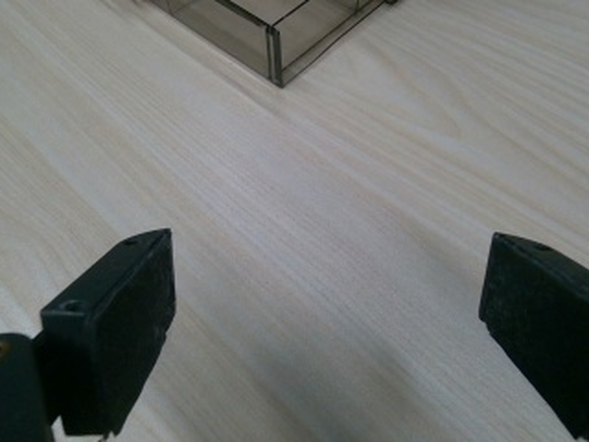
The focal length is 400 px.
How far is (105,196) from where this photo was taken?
0.515 ft

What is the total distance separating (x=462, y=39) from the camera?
204 millimetres

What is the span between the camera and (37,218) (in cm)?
15.2

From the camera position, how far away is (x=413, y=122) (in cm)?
17.8

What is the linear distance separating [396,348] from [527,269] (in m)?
0.063

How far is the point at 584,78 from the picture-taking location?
0.630 feet

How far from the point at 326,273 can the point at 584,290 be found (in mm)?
85

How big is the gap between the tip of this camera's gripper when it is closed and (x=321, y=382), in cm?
4.7

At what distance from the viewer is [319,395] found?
12.5 centimetres

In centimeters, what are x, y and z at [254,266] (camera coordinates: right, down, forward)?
(-1.4, 1.6, 14.5)

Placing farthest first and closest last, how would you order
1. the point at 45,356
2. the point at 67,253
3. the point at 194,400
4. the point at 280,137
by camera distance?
1. the point at 280,137
2. the point at 67,253
3. the point at 194,400
4. the point at 45,356

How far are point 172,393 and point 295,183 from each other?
8.8cm

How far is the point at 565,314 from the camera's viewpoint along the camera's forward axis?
7.1 cm

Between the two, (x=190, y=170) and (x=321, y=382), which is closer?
(x=321, y=382)

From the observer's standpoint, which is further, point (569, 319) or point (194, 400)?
point (194, 400)

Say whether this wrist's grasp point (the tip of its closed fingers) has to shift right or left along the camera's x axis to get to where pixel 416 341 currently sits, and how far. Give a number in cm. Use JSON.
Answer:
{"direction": "right", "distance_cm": 3.4}

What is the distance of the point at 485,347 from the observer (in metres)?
0.133

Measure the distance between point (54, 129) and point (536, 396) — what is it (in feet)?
0.687

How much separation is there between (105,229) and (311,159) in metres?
0.086

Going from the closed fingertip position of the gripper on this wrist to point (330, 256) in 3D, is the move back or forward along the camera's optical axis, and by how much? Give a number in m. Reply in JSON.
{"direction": "forward", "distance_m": 0.035}

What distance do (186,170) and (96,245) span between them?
0.045 m

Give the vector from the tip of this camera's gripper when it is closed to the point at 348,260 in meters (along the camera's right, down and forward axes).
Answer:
(0.013, 0.008, 0.034)

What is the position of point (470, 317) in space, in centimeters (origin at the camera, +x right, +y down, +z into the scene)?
(6.0, 3.3, 13.7)

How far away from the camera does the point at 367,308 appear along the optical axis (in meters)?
0.138

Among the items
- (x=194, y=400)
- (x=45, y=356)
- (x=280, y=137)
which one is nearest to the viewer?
(x=45, y=356)

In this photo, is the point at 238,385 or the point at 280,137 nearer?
the point at 238,385

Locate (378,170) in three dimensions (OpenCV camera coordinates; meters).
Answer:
(0.034, -0.021, 0.165)
